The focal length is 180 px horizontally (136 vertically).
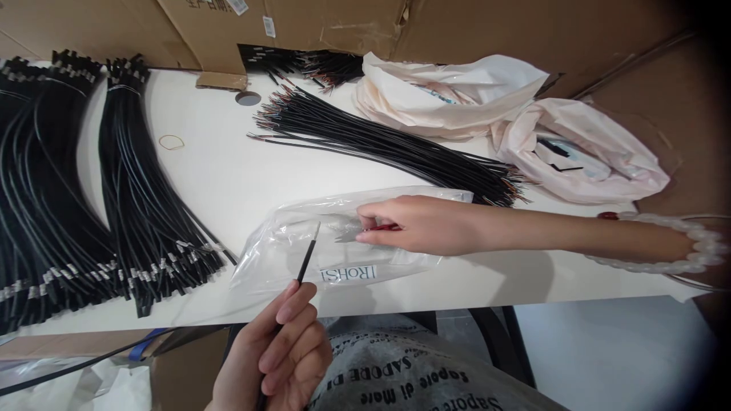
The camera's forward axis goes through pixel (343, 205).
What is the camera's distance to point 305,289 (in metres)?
0.153

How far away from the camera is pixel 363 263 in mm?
286

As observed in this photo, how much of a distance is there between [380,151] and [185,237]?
0.365m

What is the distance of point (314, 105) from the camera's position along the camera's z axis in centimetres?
33.9

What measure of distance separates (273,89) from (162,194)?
33.9 centimetres

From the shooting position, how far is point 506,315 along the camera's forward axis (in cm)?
107.2

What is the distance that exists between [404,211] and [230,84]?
1.574 feet

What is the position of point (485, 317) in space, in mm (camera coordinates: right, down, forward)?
(319, 332, 406)

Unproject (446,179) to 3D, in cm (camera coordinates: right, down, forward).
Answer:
(19.1, -6.4, 33.5)

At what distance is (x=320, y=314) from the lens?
0.868 feet

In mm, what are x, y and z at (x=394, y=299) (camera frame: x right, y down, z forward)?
(78, 188, 275)

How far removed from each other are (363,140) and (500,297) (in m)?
0.423

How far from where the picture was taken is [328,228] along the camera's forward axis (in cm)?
29.5

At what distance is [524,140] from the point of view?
34.3 cm

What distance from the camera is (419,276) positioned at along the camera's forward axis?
292 millimetres

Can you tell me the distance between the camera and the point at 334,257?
0.938 feet
